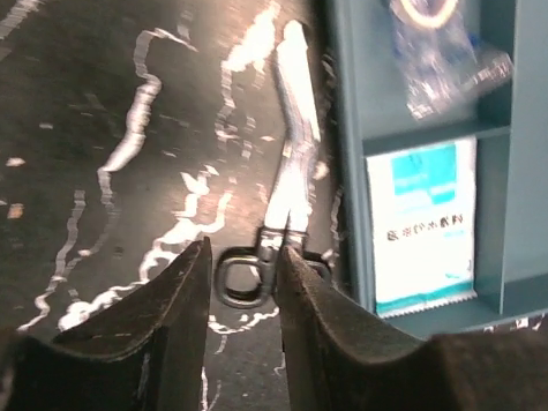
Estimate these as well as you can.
### Depth reading at the surface at (x=501, y=134)? Answer in a sentence.
In camera coordinates, the surface at (x=501, y=134) has a depth of 218 millimetres.

### Which one is deeper in the image, the surface at (x=167, y=43) or the surface at (x=465, y=177)? Answer in a sentence.
Between the surface at (x=465, y=177) and the surface at (x=167, y=43), the greater distance from the camera belongs to the surface at (x=465, y=177).

### Please tell me the depth of the surface at (x=497, y=158) as seen from the camera. Answer in a sentence.
From the viewpoint of this photo, the surface at (x=497, y=158) is 227 millimetres away.

### From where this photo was taken, how far away is the surface at (x=288, y=209)? Answer in a sentence.
Relative to the camera, the surface at (x=288, y=209) sits at a depth of 231 millimetres.

### Tell me how far into the scene the surface at (x=272, y=206) sits, measured from the camera. Answer in a sentence.
Along the camera's viewing axis, the surface at (x=272, y=206) is 228 millimetres out.

